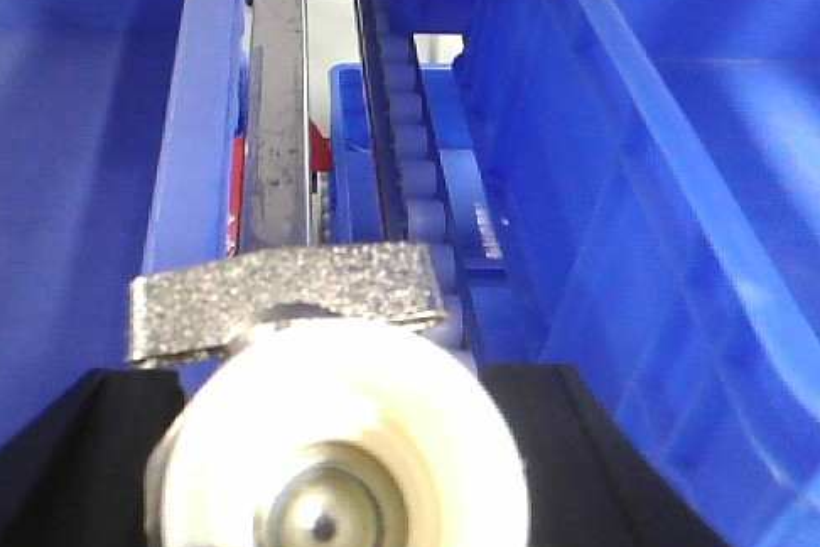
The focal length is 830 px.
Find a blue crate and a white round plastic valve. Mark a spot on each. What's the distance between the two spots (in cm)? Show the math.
Blue crate: pixel (645, 117), depth ≈ 26.6 cm
White round plastic valve: pixel (341, 460), depth ≈ 8.8 cm
Offset in the image plane ≈ 11.3 cm
Depth offset = 26.6 - 8.8 = 17.8 cm
Total distance = √(offset in the image plane² + depth offset²) = √(11.3² + 17.8²) = 21.1 cm
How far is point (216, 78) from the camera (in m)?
0.247
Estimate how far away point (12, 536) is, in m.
0.077
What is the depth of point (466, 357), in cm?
39.5
